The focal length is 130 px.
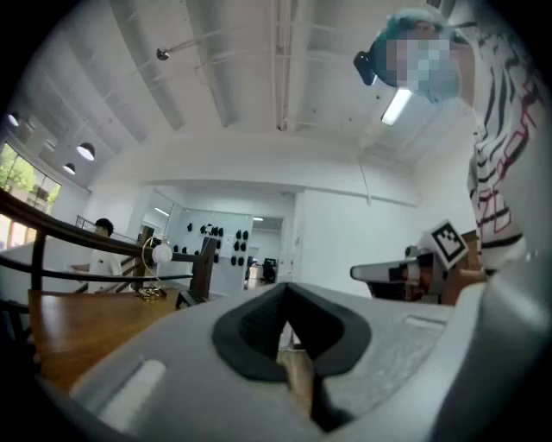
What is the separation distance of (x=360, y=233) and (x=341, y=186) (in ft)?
2.61

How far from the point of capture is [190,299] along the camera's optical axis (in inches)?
23.22

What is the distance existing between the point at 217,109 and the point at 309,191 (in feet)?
7.97

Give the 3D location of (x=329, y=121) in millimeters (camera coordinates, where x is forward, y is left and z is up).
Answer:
(2079, -936, 1904)

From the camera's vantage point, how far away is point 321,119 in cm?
208.3

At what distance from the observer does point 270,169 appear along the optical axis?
6.599 feet

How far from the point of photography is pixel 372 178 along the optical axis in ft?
6.66

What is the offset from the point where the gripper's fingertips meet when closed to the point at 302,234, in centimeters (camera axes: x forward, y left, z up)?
(174.8, -29.5, -15.8)

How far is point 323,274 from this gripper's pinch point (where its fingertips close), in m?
1.67

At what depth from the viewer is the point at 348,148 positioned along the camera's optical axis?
2.25 meters

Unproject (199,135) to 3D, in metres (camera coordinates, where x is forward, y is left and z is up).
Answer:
(2.358, 1.843, 1.894)

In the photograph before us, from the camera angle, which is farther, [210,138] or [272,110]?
[210,138]

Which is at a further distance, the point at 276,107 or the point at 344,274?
the point at 276,107

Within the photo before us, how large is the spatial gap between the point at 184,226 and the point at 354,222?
15.793 feet

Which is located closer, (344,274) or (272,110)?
(344,274)

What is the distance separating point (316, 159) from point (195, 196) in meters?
4.20

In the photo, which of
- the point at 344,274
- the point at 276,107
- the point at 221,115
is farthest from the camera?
the point at 221,115

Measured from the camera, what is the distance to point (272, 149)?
2166mm

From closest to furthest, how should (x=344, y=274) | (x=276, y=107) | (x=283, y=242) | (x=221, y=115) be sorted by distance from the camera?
(x=344, y=274), (x=276, y=107), (x=221, y=115), (x=283, y=242)

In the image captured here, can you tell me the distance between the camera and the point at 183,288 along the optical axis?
8.945 ft

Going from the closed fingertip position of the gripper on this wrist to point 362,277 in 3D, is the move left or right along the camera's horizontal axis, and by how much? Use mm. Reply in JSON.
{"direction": "right", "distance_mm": 117}

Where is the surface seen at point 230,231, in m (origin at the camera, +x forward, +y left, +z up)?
(3.815, 1.546, -0.368)

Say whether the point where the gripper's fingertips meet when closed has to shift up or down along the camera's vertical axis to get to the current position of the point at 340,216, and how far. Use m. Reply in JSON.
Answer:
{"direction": "up", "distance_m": 0.105}

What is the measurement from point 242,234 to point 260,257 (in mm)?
2384

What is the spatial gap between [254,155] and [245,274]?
3.03m

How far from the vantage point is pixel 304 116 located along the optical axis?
81.63 inches

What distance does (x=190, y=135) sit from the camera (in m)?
2.40
